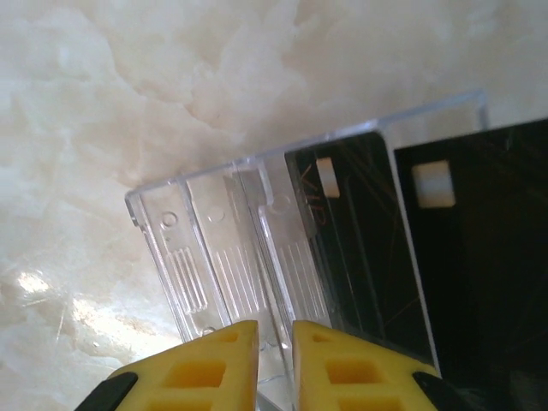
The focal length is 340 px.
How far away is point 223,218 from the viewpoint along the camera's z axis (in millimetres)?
163

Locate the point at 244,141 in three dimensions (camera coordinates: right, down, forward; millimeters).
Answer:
(-14, -32, 160)

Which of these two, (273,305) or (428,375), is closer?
(428,375)

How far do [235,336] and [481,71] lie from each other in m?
0.18

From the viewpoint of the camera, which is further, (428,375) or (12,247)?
(12,247)

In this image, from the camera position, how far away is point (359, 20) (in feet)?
0.52

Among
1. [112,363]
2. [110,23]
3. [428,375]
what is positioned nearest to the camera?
[428,375]

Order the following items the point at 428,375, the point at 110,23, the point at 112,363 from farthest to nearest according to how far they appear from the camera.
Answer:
the point at 112,363 → the point at 110,23 → the point at 428,375

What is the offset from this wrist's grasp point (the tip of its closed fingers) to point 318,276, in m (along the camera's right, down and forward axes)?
(0.021, -0.002, 0.071)

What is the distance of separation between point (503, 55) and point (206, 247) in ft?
0.59

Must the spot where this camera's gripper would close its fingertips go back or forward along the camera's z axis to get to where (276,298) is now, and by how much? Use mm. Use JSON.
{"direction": "forward", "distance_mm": 76}

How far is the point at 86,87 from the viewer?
0.485ft

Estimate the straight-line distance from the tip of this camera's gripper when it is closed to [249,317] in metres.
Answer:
0.08

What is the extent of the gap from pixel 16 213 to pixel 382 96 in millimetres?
180

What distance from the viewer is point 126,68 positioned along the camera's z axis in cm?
14.9

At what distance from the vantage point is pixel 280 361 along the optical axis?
177mm

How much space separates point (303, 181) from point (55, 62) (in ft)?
0.39

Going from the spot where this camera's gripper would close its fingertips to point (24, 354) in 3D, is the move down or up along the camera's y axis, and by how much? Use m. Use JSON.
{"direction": "down", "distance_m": 0.035}

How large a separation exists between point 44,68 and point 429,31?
0.18 metres

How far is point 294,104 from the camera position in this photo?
16.0cm

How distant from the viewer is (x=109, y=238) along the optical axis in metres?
0.16

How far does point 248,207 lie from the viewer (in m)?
0.16

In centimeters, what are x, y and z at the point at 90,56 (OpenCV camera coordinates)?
(-8.1, -6.7, 14.6)

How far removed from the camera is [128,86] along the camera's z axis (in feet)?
0.49

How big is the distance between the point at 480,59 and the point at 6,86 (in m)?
0.22

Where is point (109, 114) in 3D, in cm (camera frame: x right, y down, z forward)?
(-7.4, -4.3, 15.1)

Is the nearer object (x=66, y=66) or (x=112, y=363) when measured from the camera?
(x=66, y=66)
